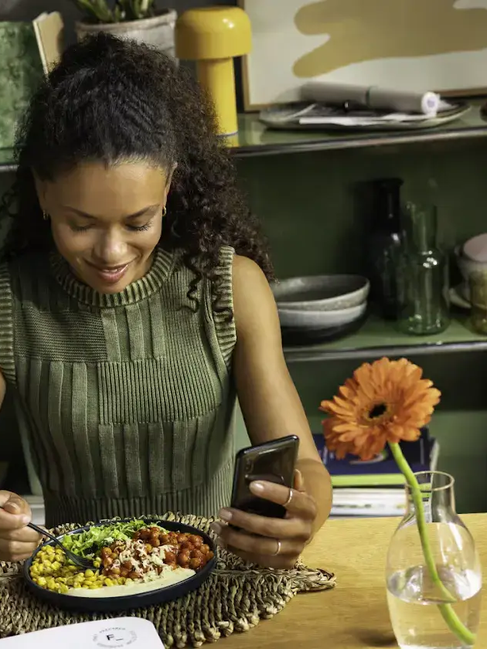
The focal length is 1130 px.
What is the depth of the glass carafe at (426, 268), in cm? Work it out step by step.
Edge pixels: (422, 203), (422, 335)
Physical size ≈ 25.8 cm
Apparent size = 335 − 203 = 132 px
Depth = focal length × physical size ÷ apparent size = 1130 × 25.8 ÷ 132 = 220.9 cm
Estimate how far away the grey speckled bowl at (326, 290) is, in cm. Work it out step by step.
Edge pixels: (273, 294), (368, 290)
Physical size ≈ 19.6 cm
Apparent size = √((368 − 273)² + (294 − 290)²) = 95 px
Depth = focal length × physical size ÷ apparent size = 1130 × 19.6 ÷ 95 = 233.1 cm
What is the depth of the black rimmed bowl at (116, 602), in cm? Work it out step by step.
Edge pixels: (26, 588), (215, 547)
Physical size ≈ 20.5 cm
Apparent size = √((215 − 26)² + (588 − 547)²) = 193 px
Depth = focal length × physical size ÷ apparent size = 1130 × 20.5 ÷ 193 = 120.0 cm
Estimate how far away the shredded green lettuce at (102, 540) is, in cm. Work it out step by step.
Edge pixels: (70, 550), (150, 520)
Physical size ≈ 10.0 cm
Apparent size = √((150 − 70)² + (550 − 520)²) = 85 px
Depth = focal length × physical size ÷ apparent size = 1130 × 10.0 ÷ 85 = 132.9 cm
